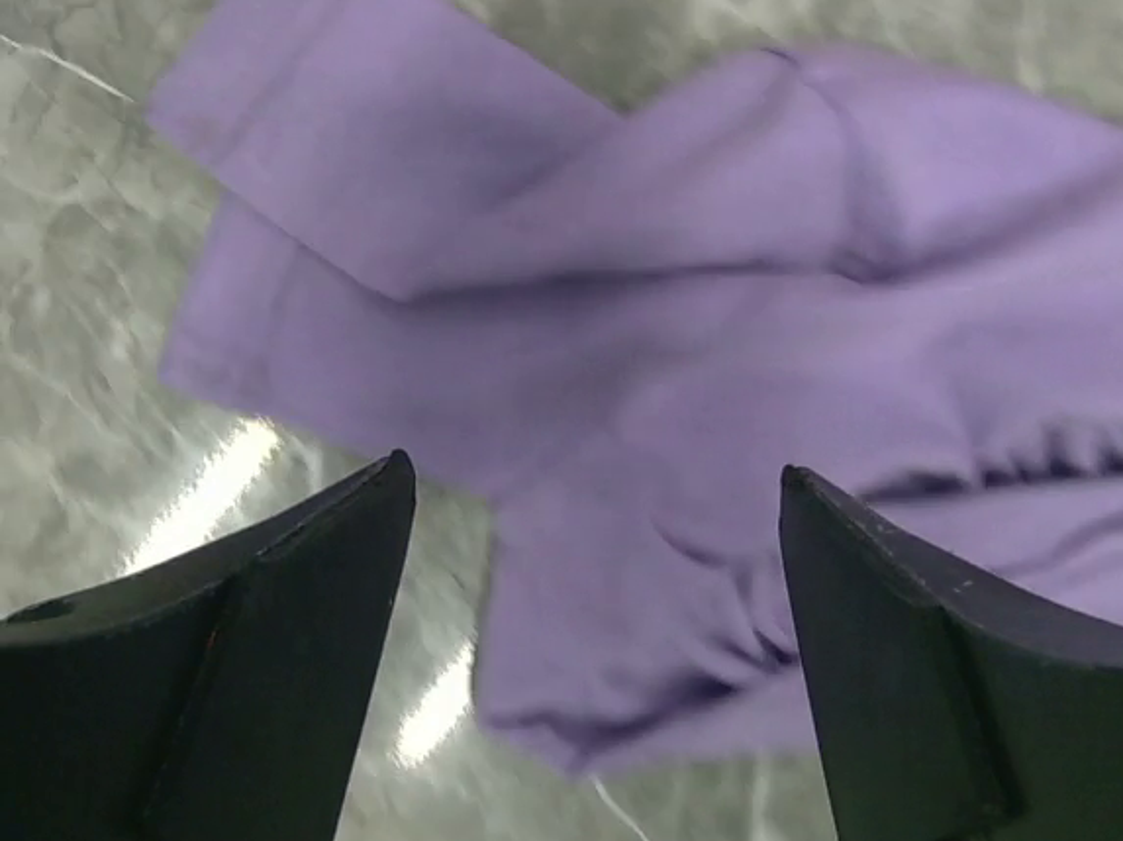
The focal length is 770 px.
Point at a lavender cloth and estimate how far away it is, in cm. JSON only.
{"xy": [882, 271], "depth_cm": 23.0}
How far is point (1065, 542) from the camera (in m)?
0.255
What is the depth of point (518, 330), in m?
0.210
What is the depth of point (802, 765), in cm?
25.6
